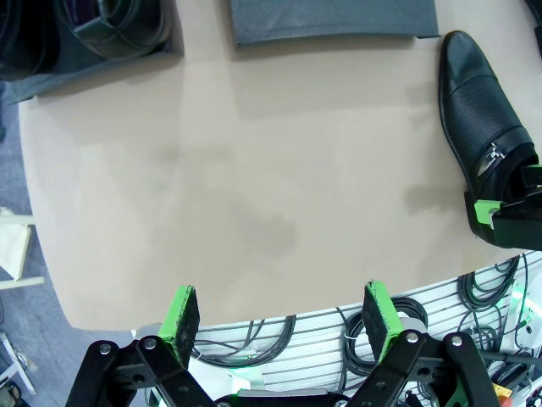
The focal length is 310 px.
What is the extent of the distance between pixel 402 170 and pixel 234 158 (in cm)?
19.6

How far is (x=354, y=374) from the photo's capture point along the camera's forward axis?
0.535 m

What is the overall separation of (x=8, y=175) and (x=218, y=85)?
4.985ft

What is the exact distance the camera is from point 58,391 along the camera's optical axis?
55.60 inches

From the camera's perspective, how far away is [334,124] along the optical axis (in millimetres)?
328

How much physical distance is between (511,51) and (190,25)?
1.495 ft

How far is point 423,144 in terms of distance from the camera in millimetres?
334

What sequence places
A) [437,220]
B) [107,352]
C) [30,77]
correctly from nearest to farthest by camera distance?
[107,352]
[30,77]
[437,220]

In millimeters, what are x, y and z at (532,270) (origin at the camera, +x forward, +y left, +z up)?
(528, -629, -155)

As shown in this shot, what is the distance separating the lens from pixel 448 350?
3.25 inches

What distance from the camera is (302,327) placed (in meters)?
0.526

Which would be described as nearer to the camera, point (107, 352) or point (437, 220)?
point (107, 352)

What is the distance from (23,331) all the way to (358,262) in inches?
79.79

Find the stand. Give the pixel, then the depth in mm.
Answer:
(330, 17), 250 mm

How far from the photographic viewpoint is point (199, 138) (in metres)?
0.327

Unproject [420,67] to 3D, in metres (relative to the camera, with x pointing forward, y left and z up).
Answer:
(0.318, -0.184, 0.168)

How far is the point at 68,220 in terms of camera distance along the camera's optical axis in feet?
1.109

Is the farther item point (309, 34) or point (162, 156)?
point (162, 156)
